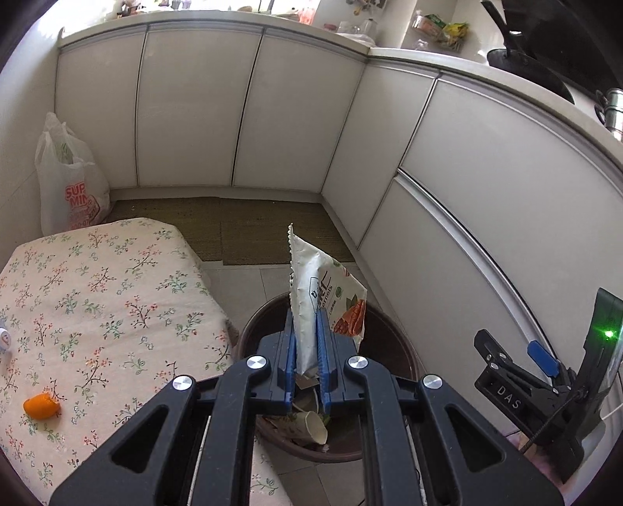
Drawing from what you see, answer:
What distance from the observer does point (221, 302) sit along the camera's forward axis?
24.78 inches

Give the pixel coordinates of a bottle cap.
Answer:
(3,338)

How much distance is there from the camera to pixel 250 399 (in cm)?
6.4

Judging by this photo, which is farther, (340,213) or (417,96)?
(340,213)

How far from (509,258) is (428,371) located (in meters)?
0.347

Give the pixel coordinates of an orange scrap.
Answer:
(41, 406)

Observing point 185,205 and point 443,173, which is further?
point 185,205

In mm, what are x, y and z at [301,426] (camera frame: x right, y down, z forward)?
(-10, 303, 354)

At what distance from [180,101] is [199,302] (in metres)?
0.711

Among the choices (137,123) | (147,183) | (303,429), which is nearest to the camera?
(303,429)

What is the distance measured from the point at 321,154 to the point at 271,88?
14.04 inches

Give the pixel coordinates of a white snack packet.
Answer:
(321, 290)

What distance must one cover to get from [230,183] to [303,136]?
1.158 ft

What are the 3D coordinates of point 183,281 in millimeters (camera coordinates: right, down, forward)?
(-196, 38, 346)

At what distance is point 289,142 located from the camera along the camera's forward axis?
33.88 inches

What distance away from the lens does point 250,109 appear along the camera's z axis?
71.7 centimetres

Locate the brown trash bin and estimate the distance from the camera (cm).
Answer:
[393, 350], 34.8 cm

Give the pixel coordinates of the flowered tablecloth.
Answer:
(97,296)

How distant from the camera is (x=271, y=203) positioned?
1.048m

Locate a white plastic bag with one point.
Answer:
(70, 183)

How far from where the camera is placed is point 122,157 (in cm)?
64.6

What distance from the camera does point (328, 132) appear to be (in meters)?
0.870

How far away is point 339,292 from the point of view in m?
0.157
